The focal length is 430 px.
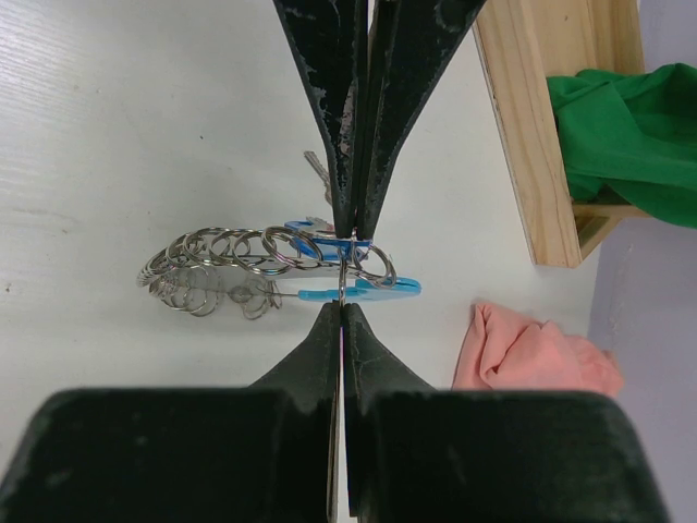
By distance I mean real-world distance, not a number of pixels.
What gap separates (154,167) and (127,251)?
0.053m

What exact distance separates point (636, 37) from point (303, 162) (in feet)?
1.513

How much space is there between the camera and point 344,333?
11.4cm

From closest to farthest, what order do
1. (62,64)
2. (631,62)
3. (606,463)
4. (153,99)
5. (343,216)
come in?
(606,463) → (343,216) → (62,64) → (153,99) → (631,62)

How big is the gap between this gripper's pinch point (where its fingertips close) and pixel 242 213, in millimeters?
167

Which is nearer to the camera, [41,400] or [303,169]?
[41,400]

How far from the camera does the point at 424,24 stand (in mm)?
80

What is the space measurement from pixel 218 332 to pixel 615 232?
0.573 m

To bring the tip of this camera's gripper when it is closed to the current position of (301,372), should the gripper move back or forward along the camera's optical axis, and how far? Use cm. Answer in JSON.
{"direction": "back", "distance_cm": 6.3}

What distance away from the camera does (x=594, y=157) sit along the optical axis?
0.407 metres

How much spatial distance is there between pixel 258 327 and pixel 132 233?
0.345ft

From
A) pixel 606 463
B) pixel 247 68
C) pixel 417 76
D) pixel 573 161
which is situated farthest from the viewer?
pixel 573 161

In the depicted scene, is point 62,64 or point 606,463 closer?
point 606,463

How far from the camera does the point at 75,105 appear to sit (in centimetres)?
23.2

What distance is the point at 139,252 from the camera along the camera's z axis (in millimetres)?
257

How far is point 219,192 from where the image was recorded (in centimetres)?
28.2

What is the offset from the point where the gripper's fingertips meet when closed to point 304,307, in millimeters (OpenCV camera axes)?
(-32, 18, 178)

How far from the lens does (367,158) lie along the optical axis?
0.359ft

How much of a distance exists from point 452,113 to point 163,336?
0.316 meters

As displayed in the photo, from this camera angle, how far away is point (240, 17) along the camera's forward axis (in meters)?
0.279

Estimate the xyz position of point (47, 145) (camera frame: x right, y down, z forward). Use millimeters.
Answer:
(-162, -63, 226)

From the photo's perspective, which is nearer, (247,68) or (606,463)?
(606,463)

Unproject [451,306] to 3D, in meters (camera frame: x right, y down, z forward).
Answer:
(0.103, 0.044, 0.425)

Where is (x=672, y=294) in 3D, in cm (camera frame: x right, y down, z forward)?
(42.1, 4.1, 54.6)

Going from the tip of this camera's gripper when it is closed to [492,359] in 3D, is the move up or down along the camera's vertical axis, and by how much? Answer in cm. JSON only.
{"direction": "down", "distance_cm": 7.7}

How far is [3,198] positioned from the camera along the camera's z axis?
21.8 cm

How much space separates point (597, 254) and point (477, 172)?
285 mm
